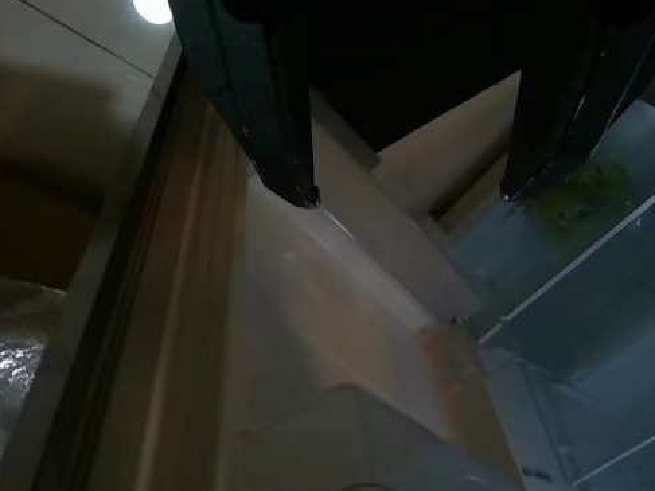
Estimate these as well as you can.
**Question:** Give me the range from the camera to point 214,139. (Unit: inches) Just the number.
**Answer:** 16.0

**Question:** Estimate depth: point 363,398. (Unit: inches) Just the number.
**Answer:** 8.6

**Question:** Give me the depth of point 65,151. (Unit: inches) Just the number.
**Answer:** 34.9

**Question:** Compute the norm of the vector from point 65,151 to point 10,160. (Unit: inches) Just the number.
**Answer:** 3.6

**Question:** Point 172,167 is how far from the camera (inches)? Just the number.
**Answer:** 15.0

